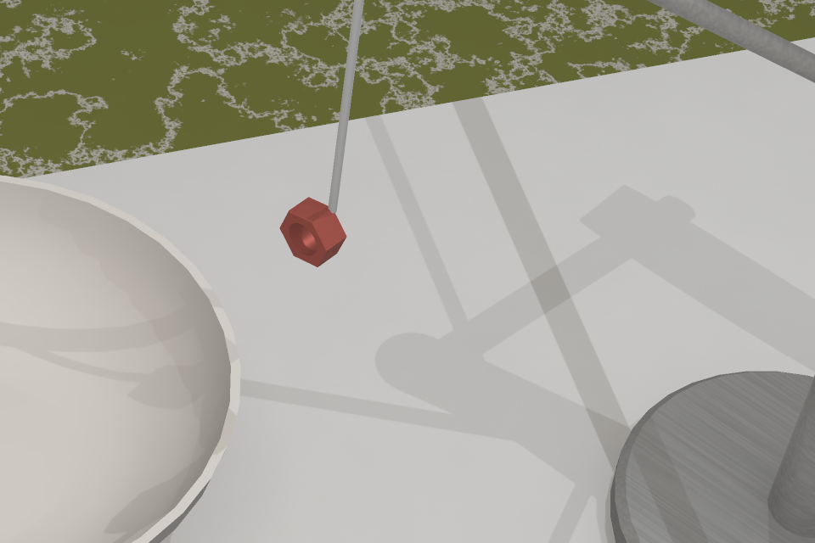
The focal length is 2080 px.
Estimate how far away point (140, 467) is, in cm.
65.0
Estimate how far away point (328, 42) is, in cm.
182.6
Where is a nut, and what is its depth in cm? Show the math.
Position in the image: (312, 232)
Edge pixels: (295, 206), (330, 257)
Size in pixels = sqrt((330 - 295)^2 + (257 - 206)^2) = 62 px
Real size: about 1.7 cm
Depth = focal length * real size / size in pixels = 2080 * 1.7 / 62 = 57.0 cm
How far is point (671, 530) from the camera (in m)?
0.65
